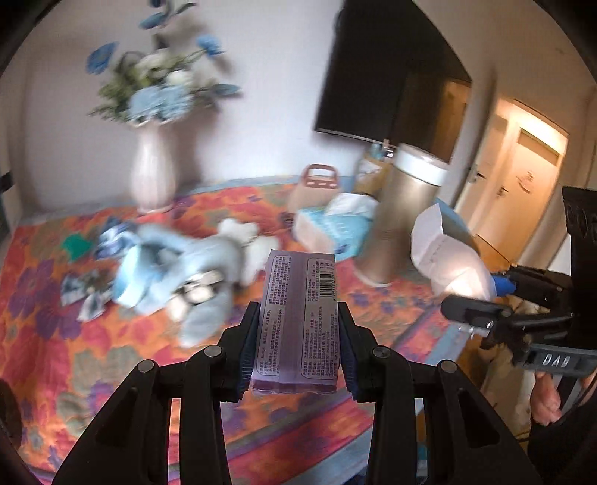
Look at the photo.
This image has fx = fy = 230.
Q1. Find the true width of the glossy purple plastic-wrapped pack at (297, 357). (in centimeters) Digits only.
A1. 3.6

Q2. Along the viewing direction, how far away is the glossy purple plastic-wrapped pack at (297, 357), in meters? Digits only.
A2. 0.089

